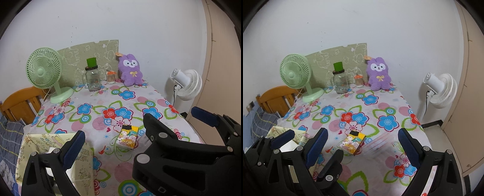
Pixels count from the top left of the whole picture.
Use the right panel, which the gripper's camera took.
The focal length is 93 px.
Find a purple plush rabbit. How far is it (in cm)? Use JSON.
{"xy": [379, 74], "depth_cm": 51.1}
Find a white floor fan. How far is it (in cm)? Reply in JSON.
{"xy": [438, 90], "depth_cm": 49.4}
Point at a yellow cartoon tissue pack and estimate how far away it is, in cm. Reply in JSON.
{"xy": [352, 143], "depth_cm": 25.0}
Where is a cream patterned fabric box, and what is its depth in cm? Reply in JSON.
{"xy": [298, 135], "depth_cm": 21.2}
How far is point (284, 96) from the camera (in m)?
0.680
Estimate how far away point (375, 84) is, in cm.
52.0
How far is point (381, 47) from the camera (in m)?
0.529
